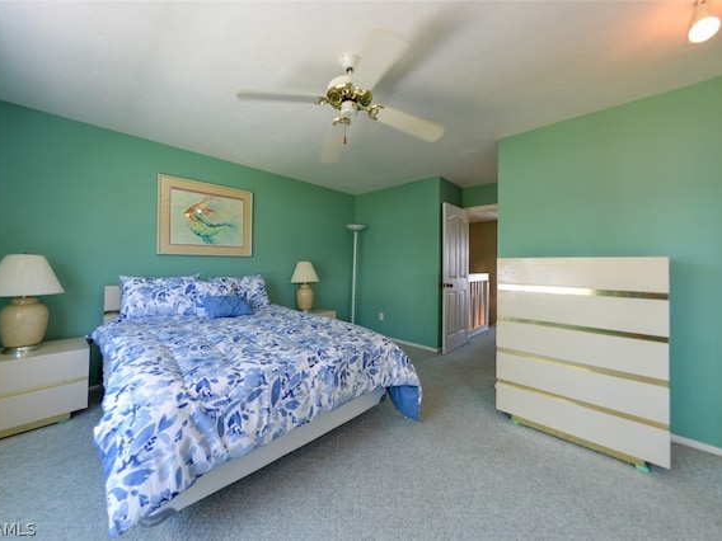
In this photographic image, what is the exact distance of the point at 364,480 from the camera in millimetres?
1585

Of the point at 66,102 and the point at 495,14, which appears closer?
the point at 495,14

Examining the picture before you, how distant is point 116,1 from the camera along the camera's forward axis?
1333 millimetres

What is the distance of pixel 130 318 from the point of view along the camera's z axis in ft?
7.76

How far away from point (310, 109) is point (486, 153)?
1964mm

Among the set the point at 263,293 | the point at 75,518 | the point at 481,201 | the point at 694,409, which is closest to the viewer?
the point at 75,518

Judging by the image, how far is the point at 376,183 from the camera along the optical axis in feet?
14.0

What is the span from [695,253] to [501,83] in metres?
1.74

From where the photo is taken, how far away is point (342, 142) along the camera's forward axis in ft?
6.92

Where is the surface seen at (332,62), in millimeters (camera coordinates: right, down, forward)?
(-184, -1289, 1736)

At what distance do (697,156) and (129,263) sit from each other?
4.68 meters

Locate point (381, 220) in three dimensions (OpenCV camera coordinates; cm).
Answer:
(32, -82, 458)

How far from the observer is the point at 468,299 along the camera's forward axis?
179 inches

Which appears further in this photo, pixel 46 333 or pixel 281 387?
pixel 46 333

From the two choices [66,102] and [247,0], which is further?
[66,102]

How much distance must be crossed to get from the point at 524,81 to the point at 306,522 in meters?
2.89

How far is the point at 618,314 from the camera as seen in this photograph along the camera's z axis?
1846 mm

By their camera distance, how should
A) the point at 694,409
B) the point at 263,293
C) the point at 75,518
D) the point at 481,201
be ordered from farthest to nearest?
the point at 481,201 → the point at 263,293 → the point at 694,409 → the point at 75,518

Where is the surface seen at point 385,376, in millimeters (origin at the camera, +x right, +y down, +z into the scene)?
(169, 756, 2000)

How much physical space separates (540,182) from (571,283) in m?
1.05

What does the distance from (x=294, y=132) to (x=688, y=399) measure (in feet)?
12.0

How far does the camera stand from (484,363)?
357 centimetres

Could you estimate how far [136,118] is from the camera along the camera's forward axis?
2395mm
